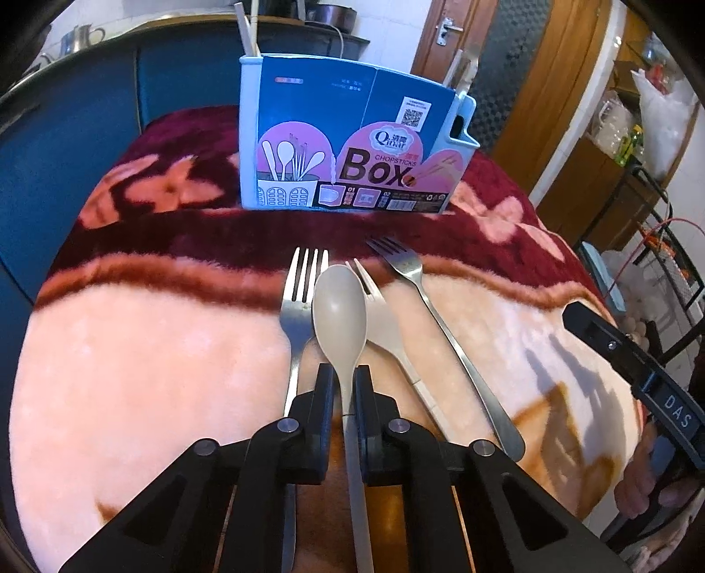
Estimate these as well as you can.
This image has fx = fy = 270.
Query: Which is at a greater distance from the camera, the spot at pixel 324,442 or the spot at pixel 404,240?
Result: The spot at pixel 404,240.
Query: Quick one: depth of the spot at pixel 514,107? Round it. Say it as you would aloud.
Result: Ninety-two centimetres.
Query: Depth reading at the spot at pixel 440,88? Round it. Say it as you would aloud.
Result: Twelve centimetres.
